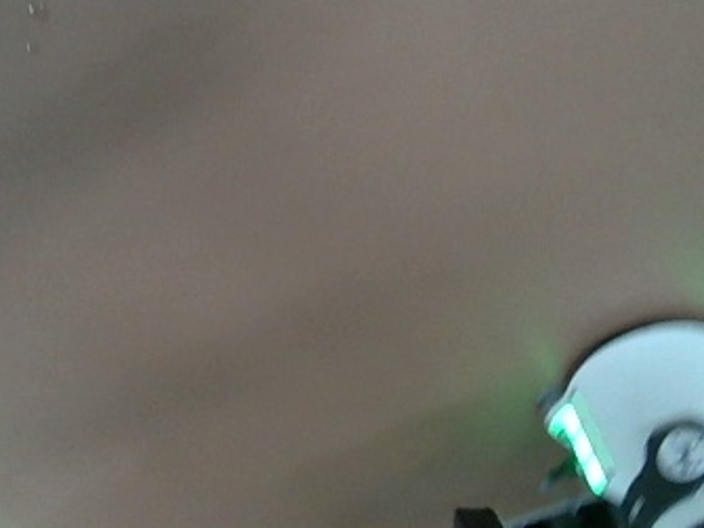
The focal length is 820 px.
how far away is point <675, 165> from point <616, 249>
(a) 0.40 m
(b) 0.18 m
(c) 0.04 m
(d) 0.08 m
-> (d)
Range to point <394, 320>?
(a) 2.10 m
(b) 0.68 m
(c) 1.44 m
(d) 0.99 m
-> (b)
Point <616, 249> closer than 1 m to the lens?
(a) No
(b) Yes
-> (b)
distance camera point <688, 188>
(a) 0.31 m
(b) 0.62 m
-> (b)
